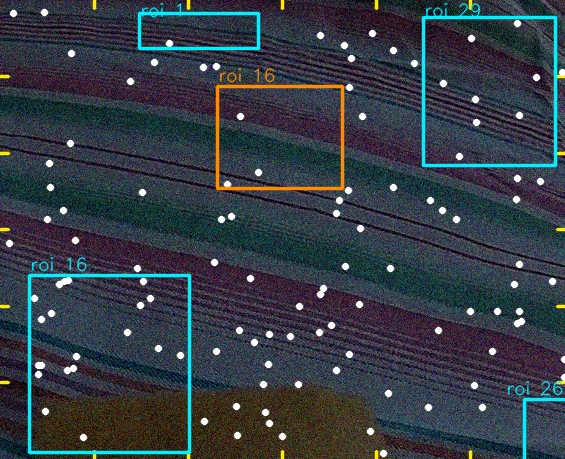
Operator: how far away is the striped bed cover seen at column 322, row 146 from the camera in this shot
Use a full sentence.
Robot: By my estimate, the striped bed cover seen at column 322, row 146 is 20.2 centimeters from the camera.
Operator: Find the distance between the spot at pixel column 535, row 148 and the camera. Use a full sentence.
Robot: From where the picture was taken, the spot at pixel column 535, row 148 is about 23.1 centimeters away.
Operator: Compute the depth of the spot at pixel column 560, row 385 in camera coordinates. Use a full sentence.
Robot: From the viewpoint of this photo, the spot at pixel column 560, row 385 is 14.8 centimeters away.
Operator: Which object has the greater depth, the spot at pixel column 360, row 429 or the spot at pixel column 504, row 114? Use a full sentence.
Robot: Checking the spot at pixel column 360, row 429 against the spot at pixel column 504, row 114, the farther from the camera turns out to be the spot at pixel column 504, row 114.
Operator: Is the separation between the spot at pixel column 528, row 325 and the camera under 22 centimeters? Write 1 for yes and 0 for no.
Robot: 1
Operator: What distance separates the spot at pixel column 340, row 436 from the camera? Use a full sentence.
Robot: In camera coordinates, the spot at pixel column 340, row 436 has a depth of 9.9 centimeters.
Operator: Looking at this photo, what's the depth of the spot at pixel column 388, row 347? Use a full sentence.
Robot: In camera coordinates, the spot at pixel column 388, row 347 has a depth of 14.6 centimeters.
